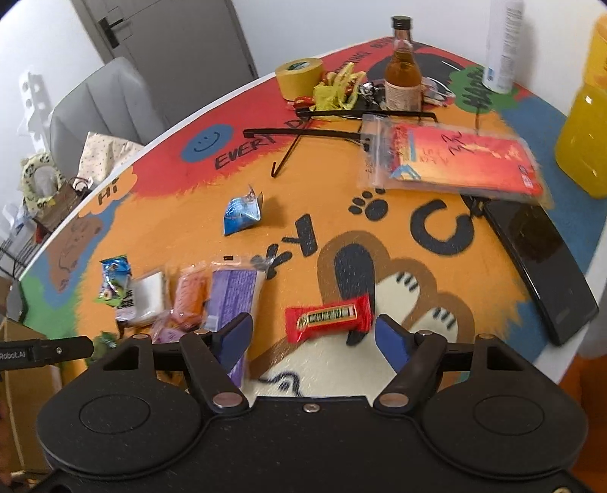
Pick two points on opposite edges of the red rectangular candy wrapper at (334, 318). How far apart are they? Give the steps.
Actual size ~ 7.1 cm
Opposite edges: (285, 327), (371, 312)
Size in the image = sqrt((371 - 285)**2 + (327 - 312)**2) = 87 px
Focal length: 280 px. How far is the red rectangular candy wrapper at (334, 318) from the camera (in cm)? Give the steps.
Depth = focal length * actual size / size in the image = 280 * 7.1 / 87 = 22.9 cm
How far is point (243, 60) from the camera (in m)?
1.627
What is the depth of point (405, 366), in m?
0.071
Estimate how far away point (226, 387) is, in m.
0.061
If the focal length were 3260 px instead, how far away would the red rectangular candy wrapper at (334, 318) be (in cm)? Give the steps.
Depth = focal length * actual size / size in the image = 3260 * 7.1 / 87 = 266.0 cm
